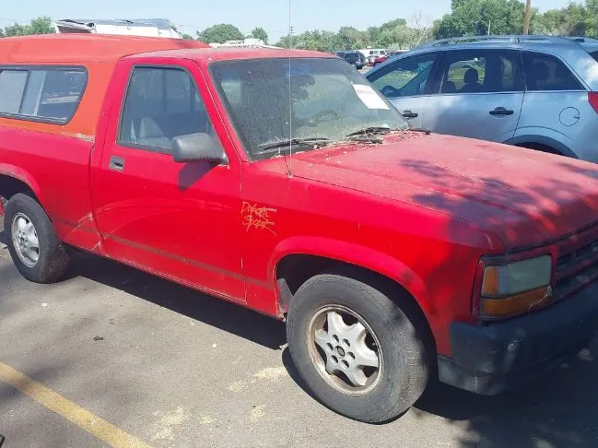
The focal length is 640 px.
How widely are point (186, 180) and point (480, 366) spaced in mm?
1974

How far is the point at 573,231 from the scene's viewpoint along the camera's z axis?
318 centimetres

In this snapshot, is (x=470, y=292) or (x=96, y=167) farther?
(x=96, y=167)

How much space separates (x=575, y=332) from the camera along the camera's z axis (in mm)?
3137

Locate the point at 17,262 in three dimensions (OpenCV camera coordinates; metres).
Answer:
(-2.51, 0.34, 5.62)

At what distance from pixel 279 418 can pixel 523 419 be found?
130 cm

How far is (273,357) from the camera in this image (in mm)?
4206

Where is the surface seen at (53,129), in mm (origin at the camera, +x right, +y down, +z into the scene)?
(-1858, -717, 4803)

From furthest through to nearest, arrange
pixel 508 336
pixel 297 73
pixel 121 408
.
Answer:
1. pixel 297 73
2. pixel 121 408
3. pixel 508 336

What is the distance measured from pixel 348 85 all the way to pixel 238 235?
1571 mm

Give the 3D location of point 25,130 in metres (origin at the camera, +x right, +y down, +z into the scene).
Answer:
(-2.20, -0.75, 5.08)

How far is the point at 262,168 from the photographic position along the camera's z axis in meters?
3.57

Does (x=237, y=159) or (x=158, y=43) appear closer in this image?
(x=237, y=159)

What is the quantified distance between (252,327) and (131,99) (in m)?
1.82

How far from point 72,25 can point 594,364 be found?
613cm

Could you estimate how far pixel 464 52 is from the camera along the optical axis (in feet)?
23.3

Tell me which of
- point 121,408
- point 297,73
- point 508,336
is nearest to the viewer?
point 508,336

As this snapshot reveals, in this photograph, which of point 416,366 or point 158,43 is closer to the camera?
point 416,366

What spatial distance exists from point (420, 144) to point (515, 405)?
1.67 metres

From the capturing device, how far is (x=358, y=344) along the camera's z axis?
3.35 metres

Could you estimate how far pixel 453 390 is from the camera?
3770 millimetres

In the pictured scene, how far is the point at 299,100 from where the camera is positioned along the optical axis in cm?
416

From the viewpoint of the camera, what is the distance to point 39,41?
5331 millimetres
